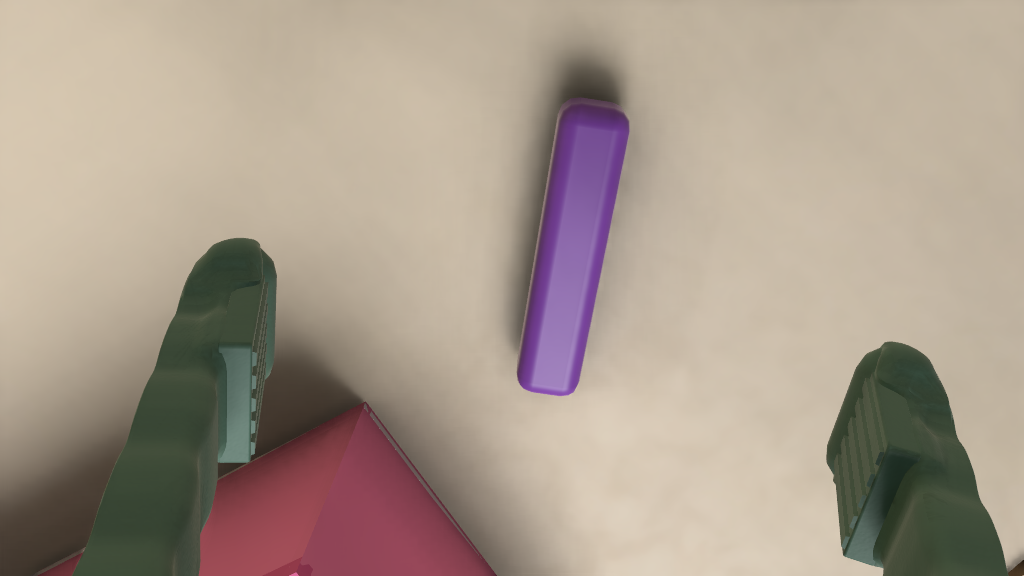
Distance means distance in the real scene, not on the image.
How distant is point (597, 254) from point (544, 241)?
0.68 inches

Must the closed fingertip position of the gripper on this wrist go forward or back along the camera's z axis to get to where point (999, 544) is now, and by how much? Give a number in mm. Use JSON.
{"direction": "back", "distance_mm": 58}

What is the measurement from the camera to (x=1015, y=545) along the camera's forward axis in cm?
31.2

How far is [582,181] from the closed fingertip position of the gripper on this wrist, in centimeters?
8.0

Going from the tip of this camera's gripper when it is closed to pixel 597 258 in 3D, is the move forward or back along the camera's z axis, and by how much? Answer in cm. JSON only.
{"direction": "forward", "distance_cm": 7.4}

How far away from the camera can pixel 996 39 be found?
0.786ft

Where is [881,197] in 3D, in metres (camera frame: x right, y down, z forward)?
(0.122, -0.030, 0.260)

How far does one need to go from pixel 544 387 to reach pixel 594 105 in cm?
9.5

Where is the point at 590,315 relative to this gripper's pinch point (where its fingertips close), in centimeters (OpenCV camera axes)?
(1.5, -0.6, 8.4)

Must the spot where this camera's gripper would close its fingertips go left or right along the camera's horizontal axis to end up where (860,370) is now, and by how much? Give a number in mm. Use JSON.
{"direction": "right", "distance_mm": 63}

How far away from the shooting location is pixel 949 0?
0.236 metres

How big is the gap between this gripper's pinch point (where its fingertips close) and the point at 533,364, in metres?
0.090

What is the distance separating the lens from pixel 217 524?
27.4 centimetres

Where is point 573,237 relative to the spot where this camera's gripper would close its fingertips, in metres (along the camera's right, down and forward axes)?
(0.009, -0.030, 0.071)

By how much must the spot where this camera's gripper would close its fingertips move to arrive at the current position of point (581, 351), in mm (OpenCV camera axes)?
(13, 7, 88)

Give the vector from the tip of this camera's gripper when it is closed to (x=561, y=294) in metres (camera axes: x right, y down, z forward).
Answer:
(0.005, -0.012, 0.078)

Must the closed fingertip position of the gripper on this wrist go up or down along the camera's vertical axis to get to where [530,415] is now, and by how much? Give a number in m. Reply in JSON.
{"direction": "down", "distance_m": 0.034}

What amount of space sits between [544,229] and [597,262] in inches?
0.79

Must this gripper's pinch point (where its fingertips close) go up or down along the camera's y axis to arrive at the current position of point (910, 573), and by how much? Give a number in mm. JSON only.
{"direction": "down", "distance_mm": 30}

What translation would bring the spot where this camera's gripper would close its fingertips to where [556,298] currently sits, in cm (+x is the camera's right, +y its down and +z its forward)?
(0.4, -1.1, 7.9)
